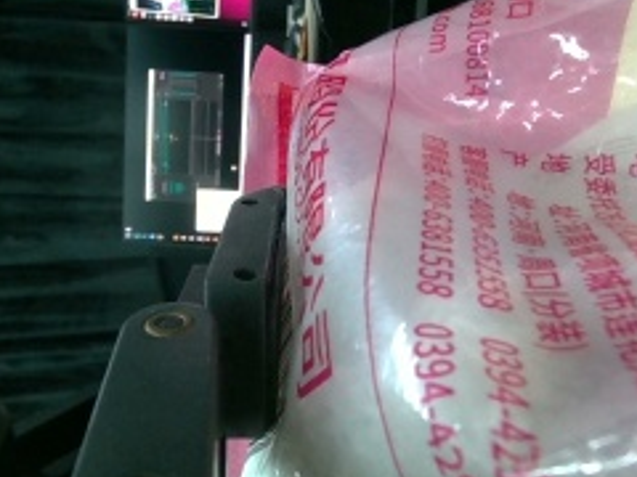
Q1. Which object lies further away from the lens, point (14, 239) or point (285, 14)? Answer in JSON.
A1. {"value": "point (14, 239)"}

Q2. Which object lies further away from the lens, point (171, 96) or point (86, 6)? Answer in JSON.
A2. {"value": "point (86, 6)"}

Q3. Distance from point (14, 239) to point (99, 70)? Answer in m. Answer in JSON.
A3. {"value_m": 0.76}

Q4. What's the distance to point (65, 83) from the camera position? Answer in m. Answer in JSON.
A4. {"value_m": 2.25}

Q5. Please tell me the depth of point (99, 70) as seen from the camera. Answer in m. Answer in JSON.
A5. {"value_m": 2.25}

Q6. Can you measure point (171, 96) to point (65, 83)? Answer in m. Answer in JSON.
A6. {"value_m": 0.68}

Q7. Camera distance of point (41, 200)? Answer in m. Answer in JSON.
A7. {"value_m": 2.31}

